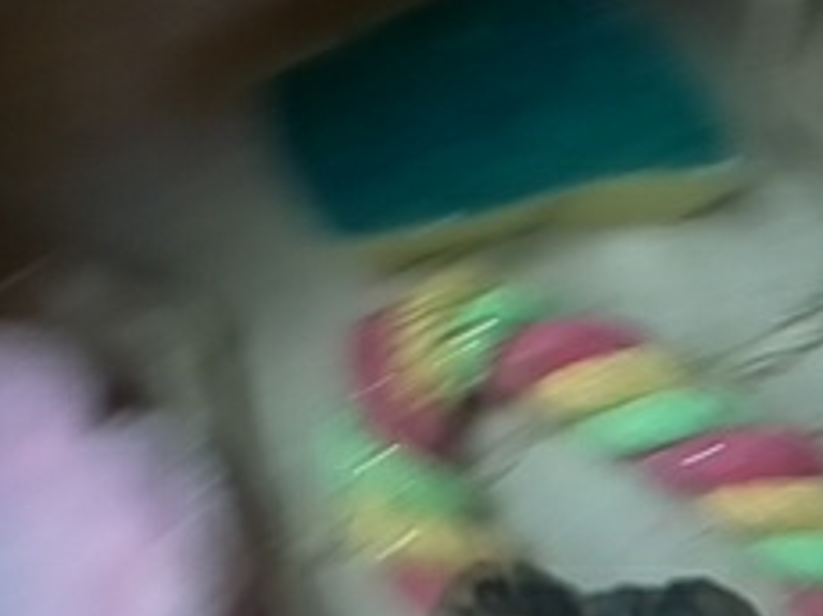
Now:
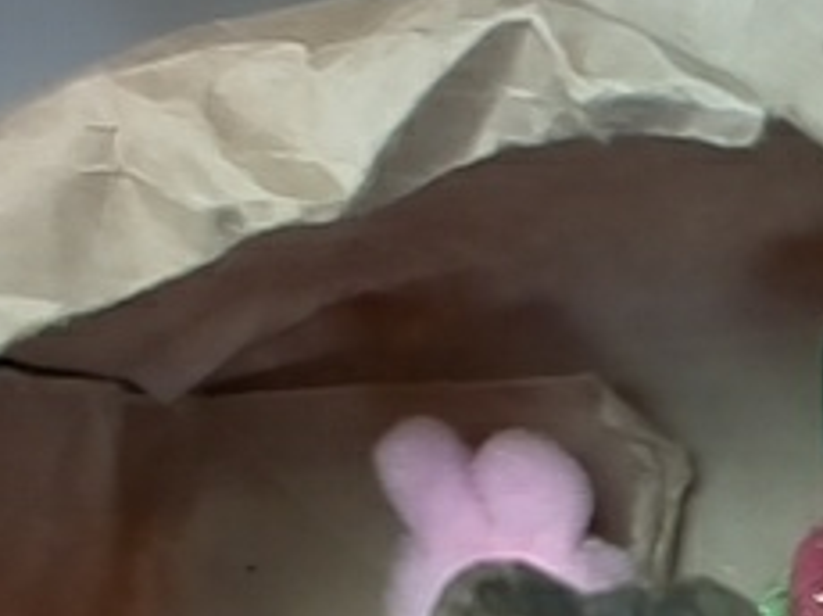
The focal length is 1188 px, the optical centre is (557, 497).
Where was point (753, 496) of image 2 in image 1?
[300, 321]
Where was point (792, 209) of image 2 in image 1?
out of view
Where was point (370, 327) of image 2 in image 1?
out of view
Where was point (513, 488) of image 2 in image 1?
out of view
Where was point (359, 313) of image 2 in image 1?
out of view
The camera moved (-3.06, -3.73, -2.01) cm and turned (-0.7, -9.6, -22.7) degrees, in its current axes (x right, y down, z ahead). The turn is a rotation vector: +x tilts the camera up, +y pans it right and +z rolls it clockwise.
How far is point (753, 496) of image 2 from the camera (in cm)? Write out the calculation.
Same point in image 1: (300, 321)
Lens distortion: small
With the camera's turn undone = (300, 321) rotated by (0.7, 9.6, 22.7) degrees = (586, 264)
Shift in y = 264 − 496 = -232 px
Pixels from centre = 264 − 497 = -233 px
Depth = (focal length × move down − pixels from centre × move ahead) / shift = (1188 × (-3.73) − (-233) × (-2.01)) / (-232) = (-4431.24 − 468.33) / (-232) = -4899.57 / (-232) = 21.1 cm
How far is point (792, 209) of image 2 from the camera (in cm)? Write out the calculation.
Same point in image 1: out of view, so can't triangulate
Depth ≈ 19.5 cm
